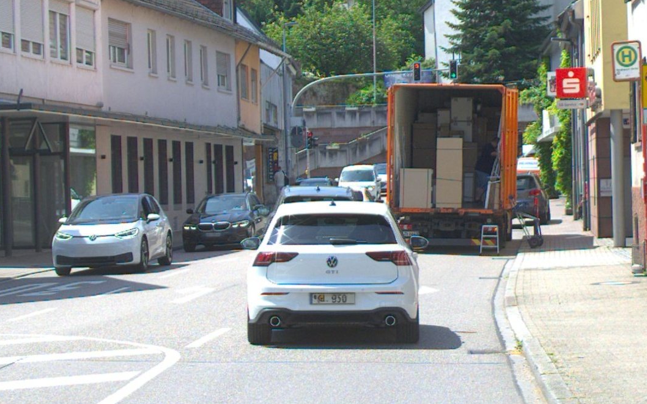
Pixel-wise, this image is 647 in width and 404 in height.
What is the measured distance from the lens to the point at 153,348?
805 inches

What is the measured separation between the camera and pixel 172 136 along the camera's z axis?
207 feet

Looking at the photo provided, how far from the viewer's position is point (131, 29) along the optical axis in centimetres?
5934

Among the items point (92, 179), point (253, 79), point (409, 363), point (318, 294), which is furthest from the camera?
point (253, 79)

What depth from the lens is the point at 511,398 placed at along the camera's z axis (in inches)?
623

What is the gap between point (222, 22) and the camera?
224ft

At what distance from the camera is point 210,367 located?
18496 mm

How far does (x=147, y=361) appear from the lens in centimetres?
1904

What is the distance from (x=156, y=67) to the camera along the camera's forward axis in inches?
2406

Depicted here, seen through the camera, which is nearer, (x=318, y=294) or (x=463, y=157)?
(x=318, y=294)

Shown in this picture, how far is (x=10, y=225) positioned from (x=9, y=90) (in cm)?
781

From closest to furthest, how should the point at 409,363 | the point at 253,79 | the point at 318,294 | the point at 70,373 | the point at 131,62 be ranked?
the point at 70,373 → the point at 409,363 → the point at 318,294 → the point at 131,62 → the point at 253,79

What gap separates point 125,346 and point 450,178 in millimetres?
28380

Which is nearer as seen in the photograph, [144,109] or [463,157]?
[463,157]

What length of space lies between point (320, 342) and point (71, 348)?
2551 mm

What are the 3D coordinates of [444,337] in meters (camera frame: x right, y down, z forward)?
(1.29, 1.43, 22.21)

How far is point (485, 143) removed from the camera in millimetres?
52217

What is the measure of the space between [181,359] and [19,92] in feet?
97.2

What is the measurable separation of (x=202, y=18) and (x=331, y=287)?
4620cm

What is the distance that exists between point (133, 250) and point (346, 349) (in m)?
20.8

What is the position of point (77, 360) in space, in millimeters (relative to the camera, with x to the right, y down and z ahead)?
(-2227, 1434, 19004)

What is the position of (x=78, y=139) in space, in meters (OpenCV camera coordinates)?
(-6.62, -1.68, 56.68)

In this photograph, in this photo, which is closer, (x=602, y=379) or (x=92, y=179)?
(x=602, y=379)
